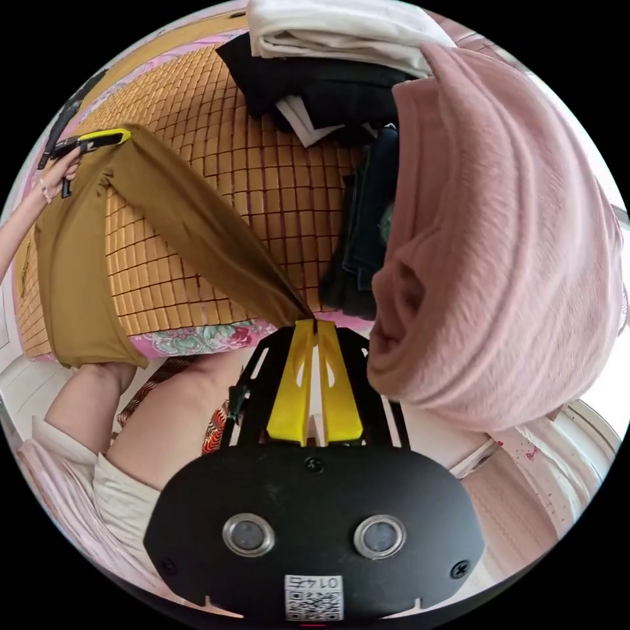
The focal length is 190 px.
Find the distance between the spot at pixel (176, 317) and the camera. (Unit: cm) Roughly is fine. 24
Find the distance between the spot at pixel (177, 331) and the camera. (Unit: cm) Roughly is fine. 25
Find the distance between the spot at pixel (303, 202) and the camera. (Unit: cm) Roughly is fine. 23
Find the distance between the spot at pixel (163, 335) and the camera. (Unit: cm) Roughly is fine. 25
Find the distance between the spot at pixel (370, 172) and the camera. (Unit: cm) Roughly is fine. 16
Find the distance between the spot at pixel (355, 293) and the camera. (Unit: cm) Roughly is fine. 24
